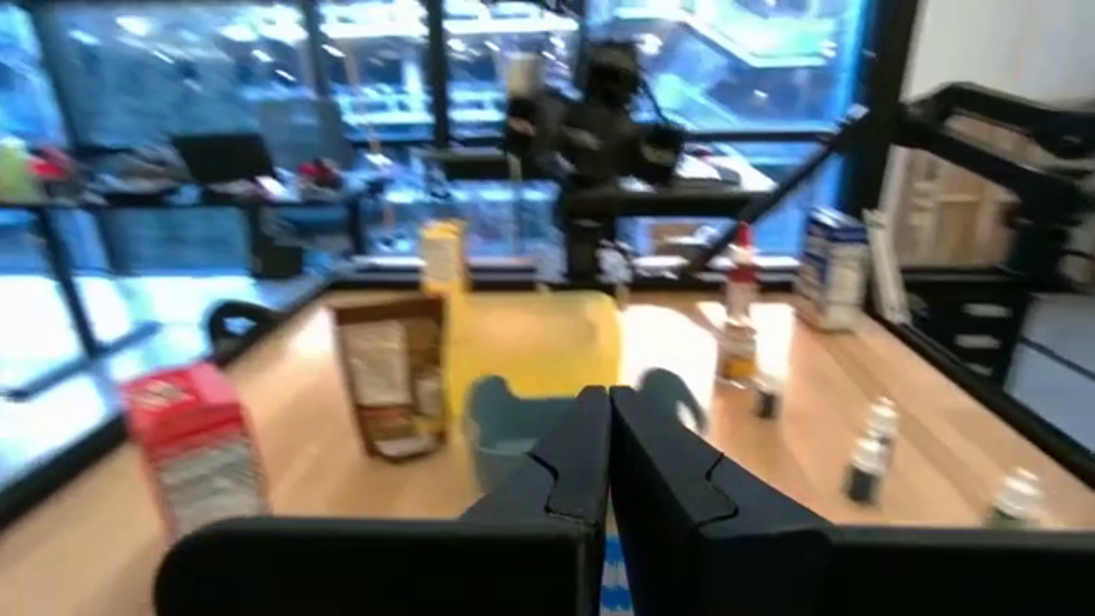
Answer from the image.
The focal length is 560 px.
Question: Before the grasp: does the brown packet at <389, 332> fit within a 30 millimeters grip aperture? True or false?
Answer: False

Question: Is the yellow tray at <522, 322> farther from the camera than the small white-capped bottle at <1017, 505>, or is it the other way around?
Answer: The yellow tray

